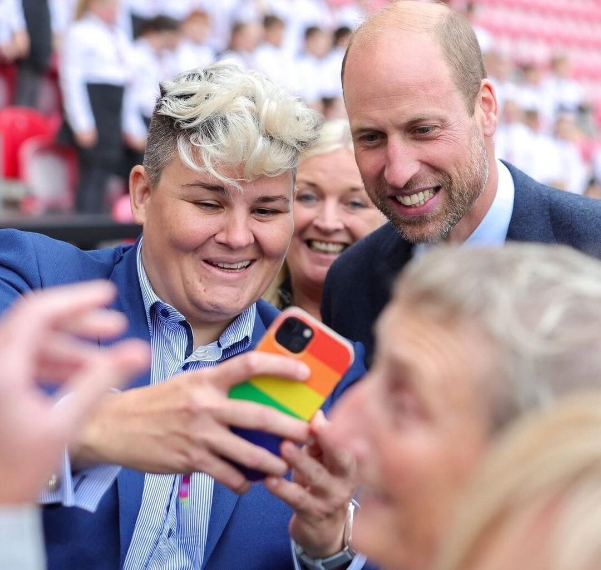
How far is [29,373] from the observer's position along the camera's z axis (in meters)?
0.68

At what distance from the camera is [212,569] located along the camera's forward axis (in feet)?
5.08

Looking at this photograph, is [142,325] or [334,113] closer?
[142,325]

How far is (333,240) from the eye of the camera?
2820 millimetres

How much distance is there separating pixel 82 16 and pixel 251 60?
1.66m

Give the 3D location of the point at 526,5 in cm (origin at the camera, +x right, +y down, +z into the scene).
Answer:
(313, -386, 1196)

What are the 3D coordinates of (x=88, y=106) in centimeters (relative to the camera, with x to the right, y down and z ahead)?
(-145, -122, 591)

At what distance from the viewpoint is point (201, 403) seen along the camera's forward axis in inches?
46.7

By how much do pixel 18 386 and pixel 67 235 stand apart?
13.2ft

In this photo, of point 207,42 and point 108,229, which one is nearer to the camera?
point 108,229

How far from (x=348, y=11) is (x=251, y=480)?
322 inches

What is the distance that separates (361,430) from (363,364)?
0.97 m

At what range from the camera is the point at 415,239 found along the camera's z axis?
2.19 meters

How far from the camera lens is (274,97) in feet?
5.86

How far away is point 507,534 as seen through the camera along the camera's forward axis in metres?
0.73

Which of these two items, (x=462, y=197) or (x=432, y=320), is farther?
(x=462, y=197)

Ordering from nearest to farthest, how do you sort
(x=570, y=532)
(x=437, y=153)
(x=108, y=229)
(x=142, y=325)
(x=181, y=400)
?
1. (x=570, y=532)
2. (x=181, y=400)
3. (x=142, y=325)
4. (x=437, y=153)
5. (x=108, y=229)

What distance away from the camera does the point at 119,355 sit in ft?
2.46

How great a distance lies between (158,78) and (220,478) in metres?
5.49

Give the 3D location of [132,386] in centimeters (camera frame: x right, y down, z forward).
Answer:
(-32, 19, 165)

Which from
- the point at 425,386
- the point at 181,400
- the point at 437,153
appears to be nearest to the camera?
the point at 425,386

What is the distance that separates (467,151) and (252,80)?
0.64 m

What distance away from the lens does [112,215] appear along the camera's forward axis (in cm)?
587
